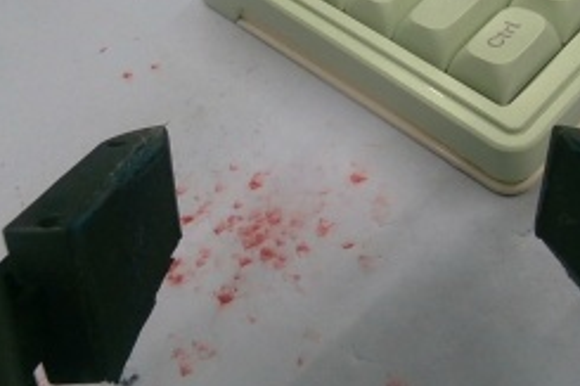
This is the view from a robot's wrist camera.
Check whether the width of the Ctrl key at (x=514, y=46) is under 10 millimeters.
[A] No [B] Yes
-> A
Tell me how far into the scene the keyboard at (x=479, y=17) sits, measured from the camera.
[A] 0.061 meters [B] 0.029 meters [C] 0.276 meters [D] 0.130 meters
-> D
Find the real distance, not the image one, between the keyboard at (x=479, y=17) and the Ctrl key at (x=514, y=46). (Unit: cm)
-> 1.5 centimeters.
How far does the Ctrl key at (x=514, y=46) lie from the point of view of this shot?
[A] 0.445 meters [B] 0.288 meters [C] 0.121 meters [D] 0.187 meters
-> C
